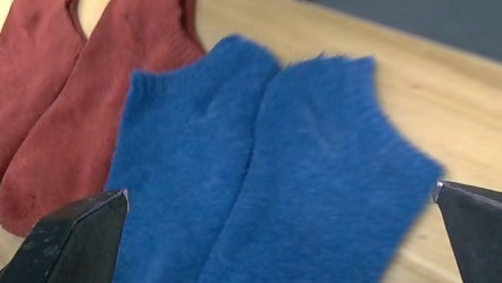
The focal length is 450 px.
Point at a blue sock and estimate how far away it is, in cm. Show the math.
Location: (334, 190)
Endpoints: (233, 210), (388, 265)
Span in the image = sqrt((388 - 233)^2 + (265 - 210)^2) = 164 px
Real span: about 7.6 cm
Depth = focal length * real span / span in the image = 450 * 7.6 / 164 = 20.9 cm
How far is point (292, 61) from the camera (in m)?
0.242
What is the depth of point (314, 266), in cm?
20.0
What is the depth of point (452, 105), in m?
0.210
